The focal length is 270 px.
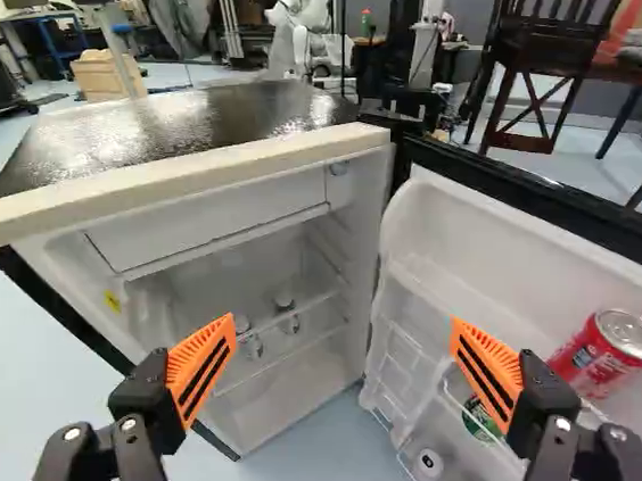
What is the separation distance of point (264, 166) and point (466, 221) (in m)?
0.251

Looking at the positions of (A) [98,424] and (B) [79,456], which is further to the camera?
(A) [98,424]

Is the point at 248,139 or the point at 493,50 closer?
the point at 248,139

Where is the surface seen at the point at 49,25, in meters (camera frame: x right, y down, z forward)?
(-4.449, -3.530, 4.928)

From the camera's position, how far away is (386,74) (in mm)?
2488

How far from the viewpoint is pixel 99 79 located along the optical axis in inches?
110.08

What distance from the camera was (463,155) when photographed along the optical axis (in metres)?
0.304

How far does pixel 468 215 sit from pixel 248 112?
0.355m

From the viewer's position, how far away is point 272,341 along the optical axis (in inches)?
28.90

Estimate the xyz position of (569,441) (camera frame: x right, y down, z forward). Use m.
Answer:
(0.090, 0.073, 0.083)

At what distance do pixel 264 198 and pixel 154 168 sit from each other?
0.157m

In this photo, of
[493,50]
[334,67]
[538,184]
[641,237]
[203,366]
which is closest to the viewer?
[203,366]

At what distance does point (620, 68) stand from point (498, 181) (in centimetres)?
198.7

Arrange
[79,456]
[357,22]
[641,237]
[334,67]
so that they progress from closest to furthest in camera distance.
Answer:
[79,456] → [641,237] → [334,67] → [357,22]

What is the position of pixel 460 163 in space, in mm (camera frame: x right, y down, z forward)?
(162, -89, 307)

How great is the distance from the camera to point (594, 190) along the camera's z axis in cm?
173.6

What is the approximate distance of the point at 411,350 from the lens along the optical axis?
0.445 metres

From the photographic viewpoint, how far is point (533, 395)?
3.89 inches

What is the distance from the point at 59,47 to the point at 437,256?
7467mm

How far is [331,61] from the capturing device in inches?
88.57

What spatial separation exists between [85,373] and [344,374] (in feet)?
2.864

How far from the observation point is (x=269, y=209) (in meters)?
0.446

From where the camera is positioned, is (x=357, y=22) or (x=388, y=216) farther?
(x=357, y=22)
